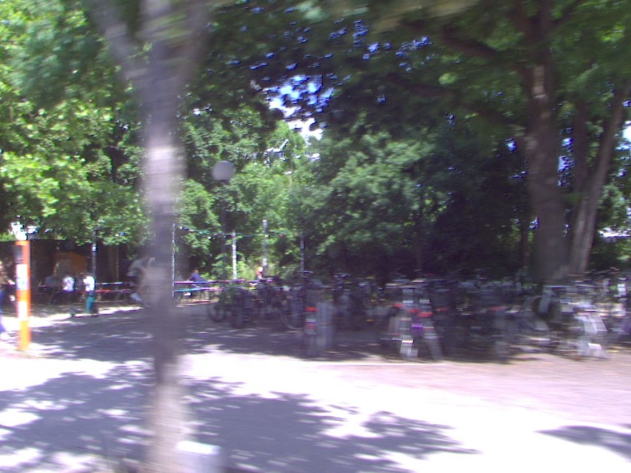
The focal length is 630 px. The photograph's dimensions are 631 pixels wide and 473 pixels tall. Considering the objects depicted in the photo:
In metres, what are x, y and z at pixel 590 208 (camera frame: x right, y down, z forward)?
(8.80, -0.84, 20.80)

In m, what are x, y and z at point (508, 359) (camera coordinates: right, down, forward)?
(2.62, 1.61, 8.61)

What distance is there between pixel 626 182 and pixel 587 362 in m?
25.5

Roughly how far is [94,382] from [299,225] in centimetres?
2266

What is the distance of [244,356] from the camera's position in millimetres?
9623

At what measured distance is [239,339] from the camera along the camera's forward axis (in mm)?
11844

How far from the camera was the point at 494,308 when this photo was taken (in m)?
8.48

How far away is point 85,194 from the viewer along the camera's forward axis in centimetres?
2213

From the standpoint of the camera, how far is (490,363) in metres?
8.78

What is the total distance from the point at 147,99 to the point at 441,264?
25.4m

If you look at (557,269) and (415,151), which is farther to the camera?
(415,151)

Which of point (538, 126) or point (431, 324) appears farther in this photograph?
point (538, 126)

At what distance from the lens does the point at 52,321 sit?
15.8m

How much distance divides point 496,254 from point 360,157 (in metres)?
9.42

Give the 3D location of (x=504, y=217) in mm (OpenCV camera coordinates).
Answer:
(6924, -667, 23621)

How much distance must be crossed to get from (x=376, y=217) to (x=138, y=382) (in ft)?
53.5

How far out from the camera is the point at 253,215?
99.4 ft

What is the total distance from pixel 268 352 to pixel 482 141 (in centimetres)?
1401

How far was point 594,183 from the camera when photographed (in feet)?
67.9

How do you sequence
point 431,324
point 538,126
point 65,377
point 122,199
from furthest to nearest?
point 122,199 → point 538,126 → point 431,324 → point 65,377

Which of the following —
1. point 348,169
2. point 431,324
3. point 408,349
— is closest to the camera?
point 431,324

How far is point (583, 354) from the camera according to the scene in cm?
940
